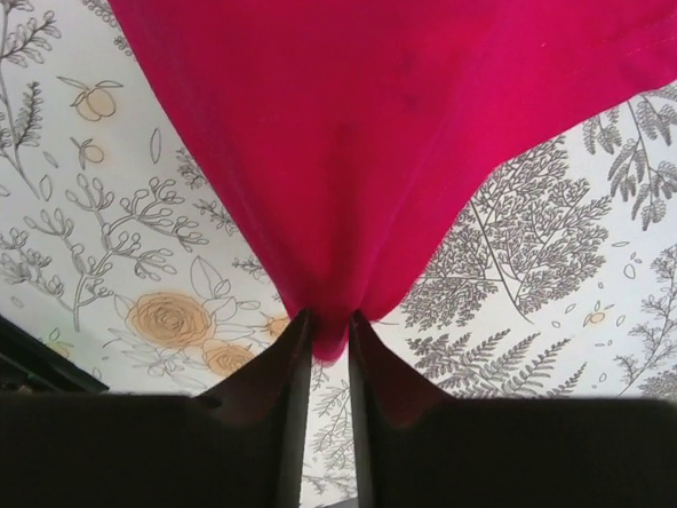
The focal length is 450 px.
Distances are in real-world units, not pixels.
Operator: Say how far pixel (25,280) is from pixel (393,32).
Robot: around 183 mm
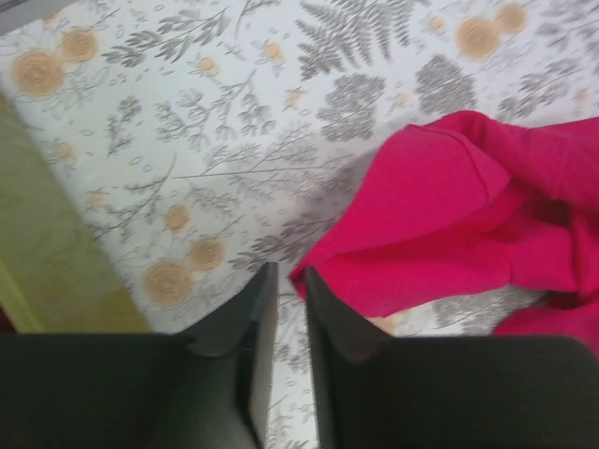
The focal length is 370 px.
Operator: Say how far pixel (139,69) is from pixel (188,78).
Robot: around 41 mm
